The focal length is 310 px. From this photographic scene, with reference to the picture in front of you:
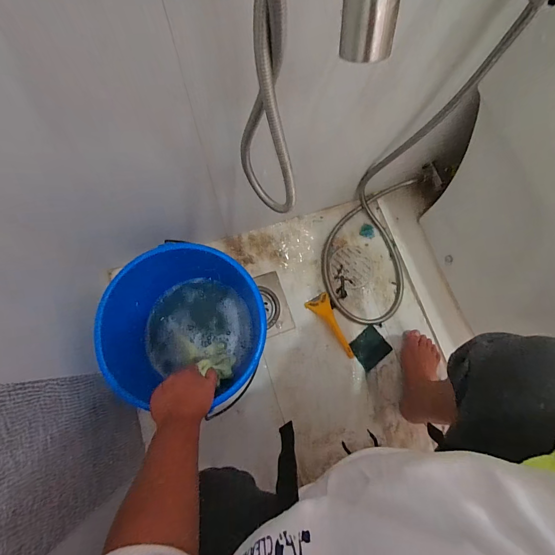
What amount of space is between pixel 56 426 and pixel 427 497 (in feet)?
1.522

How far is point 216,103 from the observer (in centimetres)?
39.2

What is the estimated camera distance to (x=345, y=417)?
27.91 inches

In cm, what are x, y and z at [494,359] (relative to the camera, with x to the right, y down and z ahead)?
(29.6, 11.2, 43.0)

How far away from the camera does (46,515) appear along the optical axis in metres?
0.369

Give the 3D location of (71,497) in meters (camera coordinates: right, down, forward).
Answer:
(-0.267, 0.284, 0.408)

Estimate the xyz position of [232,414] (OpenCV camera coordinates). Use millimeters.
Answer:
(-98, 299, 686)

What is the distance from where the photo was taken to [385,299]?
775mm

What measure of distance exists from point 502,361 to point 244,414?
498mm

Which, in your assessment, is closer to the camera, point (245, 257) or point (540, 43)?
point (540, 43)

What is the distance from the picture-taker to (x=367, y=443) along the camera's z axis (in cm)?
68.5

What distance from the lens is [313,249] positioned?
793 mm

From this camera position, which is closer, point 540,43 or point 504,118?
point 540,43

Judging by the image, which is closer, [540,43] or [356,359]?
[540,43]

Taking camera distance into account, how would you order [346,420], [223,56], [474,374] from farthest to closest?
[346,420] > [474,374] > [223,56]

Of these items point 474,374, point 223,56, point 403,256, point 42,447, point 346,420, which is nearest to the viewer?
point 223,56

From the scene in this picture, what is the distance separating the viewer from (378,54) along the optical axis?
143mm

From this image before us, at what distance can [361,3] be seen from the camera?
0.131 m

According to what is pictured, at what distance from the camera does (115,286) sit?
1.651 ft

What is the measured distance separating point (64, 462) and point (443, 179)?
902 mm

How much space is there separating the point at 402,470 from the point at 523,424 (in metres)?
0.229

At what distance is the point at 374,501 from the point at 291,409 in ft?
1.674

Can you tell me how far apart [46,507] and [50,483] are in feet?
0.081
